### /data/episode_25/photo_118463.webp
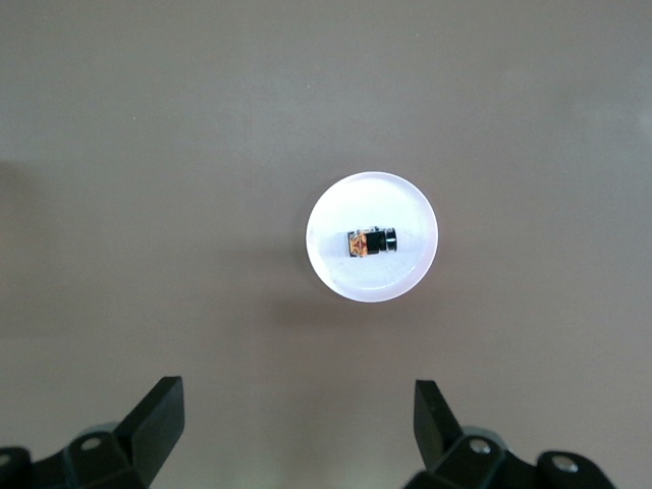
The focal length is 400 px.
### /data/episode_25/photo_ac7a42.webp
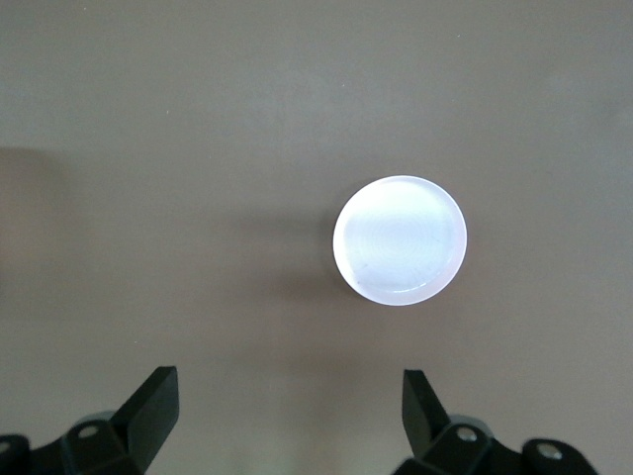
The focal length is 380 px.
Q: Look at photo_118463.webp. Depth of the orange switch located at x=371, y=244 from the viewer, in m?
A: The camera is 0.543 meters from the orange switch located at x=371, y=244.
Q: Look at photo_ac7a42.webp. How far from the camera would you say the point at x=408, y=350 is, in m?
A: Looks like 0.586 meters.
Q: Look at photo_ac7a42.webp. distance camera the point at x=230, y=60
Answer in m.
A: Estimated at 0.508 meters.
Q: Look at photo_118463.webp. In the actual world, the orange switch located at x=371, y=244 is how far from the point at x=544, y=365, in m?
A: Somewhere around 0.345 meters.
